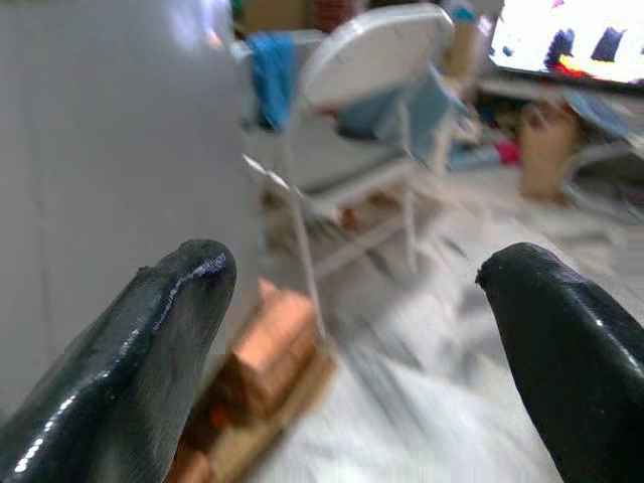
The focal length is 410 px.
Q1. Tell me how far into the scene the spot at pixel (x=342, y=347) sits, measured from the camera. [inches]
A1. The depth is 40.9 in.

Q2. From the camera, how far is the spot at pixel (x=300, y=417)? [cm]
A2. Depth: 88.8 cm.

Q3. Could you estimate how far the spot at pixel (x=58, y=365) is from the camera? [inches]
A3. Its depth is about 2.3 in.

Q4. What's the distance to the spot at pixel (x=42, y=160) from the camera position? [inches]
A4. Depth: 14.3 in.

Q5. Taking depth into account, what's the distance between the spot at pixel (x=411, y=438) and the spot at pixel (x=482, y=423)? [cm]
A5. Roughly 16.5 cm in a straight line.

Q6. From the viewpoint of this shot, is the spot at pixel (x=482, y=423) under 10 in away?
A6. no

